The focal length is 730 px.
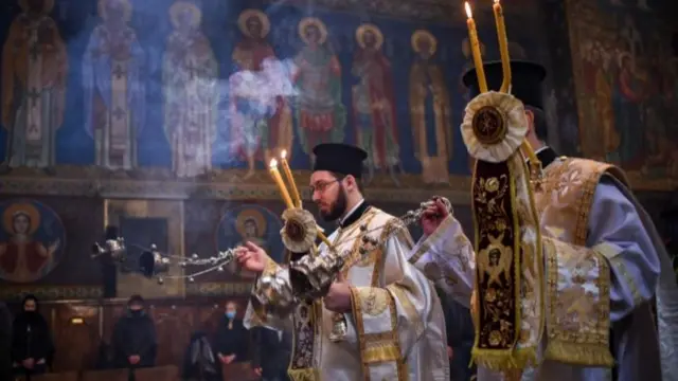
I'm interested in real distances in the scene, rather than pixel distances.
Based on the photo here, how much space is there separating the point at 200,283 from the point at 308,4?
3721 millimetres

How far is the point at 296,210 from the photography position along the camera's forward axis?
3037mm

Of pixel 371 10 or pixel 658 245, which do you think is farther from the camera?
pixel 371 10

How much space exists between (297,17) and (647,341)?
731cm

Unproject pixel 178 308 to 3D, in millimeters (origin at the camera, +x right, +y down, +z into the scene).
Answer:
(-1678, 1235, 7629)

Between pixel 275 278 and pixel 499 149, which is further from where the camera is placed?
pixel 275 278

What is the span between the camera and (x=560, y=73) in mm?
10070

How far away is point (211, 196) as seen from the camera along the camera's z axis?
8.04 m

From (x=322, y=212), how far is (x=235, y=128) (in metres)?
4.63

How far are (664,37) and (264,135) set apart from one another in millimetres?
6237

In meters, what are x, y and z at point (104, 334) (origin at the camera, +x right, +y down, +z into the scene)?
(-2.35, 1.45, 7.29)

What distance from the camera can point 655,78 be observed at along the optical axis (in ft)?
34.3

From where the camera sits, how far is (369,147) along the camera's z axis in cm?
902

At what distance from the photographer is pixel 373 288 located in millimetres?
3377

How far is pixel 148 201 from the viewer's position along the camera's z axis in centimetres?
773

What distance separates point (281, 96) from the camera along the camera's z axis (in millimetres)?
8719

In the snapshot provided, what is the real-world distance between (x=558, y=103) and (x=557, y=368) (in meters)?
8.34

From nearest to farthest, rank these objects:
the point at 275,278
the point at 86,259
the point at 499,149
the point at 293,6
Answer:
the point at 499,149 < the point at 275,278 < the point at 86,259 < the point at 293,6

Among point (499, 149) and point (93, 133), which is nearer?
point (499, 149)

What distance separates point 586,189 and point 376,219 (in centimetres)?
155

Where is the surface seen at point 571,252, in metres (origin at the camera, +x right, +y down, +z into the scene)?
(0.69, 0.18, 2.17)

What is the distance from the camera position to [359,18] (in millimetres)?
9352

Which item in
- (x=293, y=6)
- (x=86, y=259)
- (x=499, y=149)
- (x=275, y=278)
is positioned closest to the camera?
(x=499, y=149)
